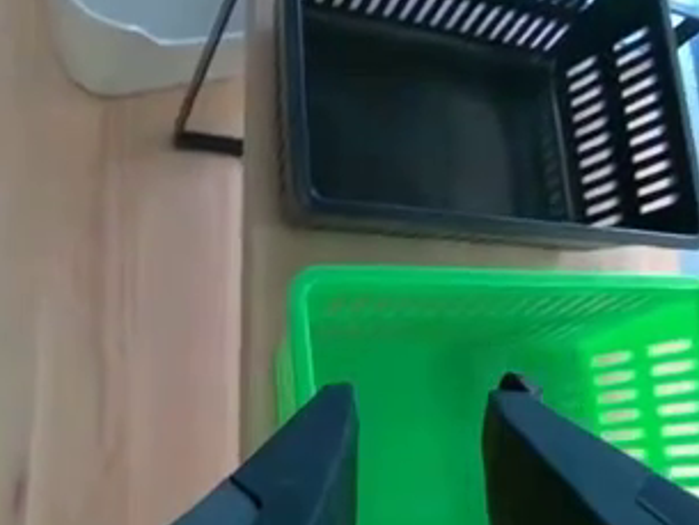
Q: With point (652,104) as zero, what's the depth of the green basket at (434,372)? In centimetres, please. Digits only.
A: -5.4
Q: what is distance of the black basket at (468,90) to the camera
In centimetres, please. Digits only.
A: 32.6
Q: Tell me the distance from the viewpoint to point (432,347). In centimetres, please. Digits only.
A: 26.6
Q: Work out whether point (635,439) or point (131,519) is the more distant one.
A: point (131,519)
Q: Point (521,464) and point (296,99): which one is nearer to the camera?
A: point (521,464)
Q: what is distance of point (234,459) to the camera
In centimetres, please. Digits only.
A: 37.3
